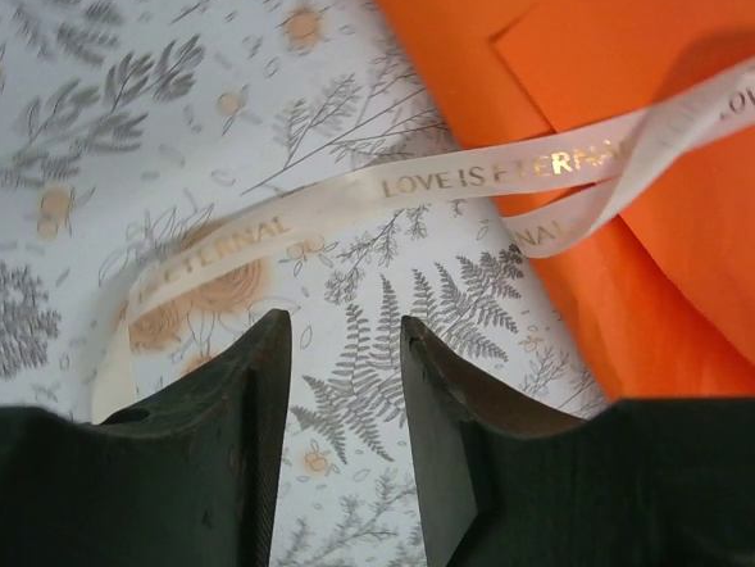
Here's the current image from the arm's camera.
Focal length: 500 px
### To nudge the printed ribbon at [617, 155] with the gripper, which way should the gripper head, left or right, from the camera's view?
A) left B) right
B)

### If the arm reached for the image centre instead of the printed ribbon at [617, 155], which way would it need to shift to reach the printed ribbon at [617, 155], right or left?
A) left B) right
B)

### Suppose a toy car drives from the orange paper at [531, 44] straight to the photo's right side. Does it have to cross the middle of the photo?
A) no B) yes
A)

